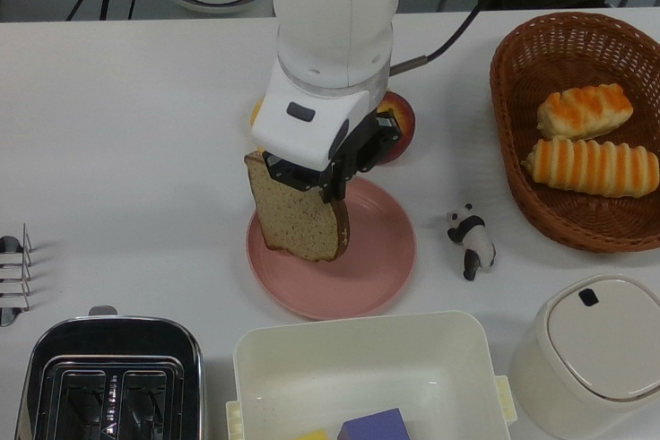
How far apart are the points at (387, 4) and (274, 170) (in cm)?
22.2
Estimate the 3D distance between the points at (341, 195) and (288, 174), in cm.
9.1
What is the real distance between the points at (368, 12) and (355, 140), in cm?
15.8
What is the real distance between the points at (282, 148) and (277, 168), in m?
0.123
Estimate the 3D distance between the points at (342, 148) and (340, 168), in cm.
10.0
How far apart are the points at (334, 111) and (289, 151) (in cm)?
4.5
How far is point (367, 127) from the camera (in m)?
0.667
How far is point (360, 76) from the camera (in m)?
0.583
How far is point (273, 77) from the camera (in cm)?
61.0
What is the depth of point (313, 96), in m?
0.600
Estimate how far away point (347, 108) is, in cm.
59.7
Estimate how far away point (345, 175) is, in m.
0.771
